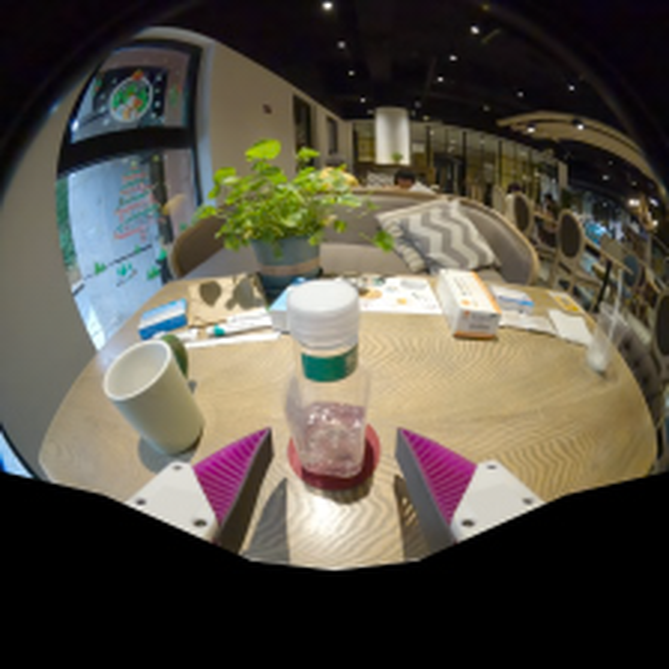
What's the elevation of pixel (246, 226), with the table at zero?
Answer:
approx. 14.8 cm
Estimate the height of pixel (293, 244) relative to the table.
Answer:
approx. 10.2 cm
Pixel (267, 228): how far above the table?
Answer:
approx. 13.6 cm
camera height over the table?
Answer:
approx. 22.7 cm
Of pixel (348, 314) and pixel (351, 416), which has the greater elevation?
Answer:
pixel (348, 314)
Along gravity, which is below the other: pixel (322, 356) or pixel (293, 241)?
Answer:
pixel (293, 241)
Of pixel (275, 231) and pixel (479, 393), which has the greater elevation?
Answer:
pixel (275, 231)
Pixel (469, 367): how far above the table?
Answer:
approx. 0.0 cm
